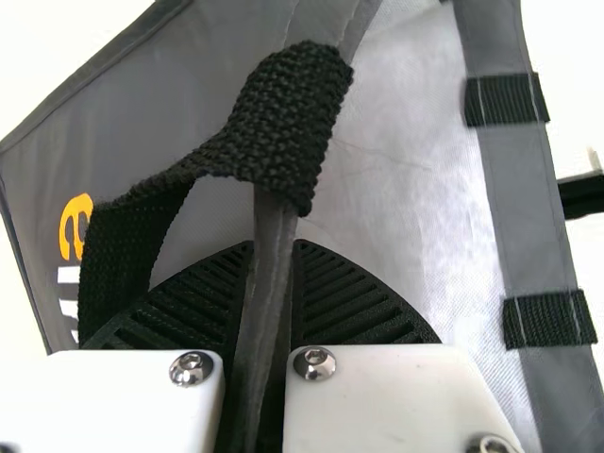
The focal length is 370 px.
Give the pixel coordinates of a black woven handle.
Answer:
[283,113]

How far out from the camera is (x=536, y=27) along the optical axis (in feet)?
1.08

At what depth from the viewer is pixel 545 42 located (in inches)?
12.96

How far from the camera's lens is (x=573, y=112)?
0.33 meters

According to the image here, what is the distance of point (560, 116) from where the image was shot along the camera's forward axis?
1.125 ft

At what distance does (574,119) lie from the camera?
335mm
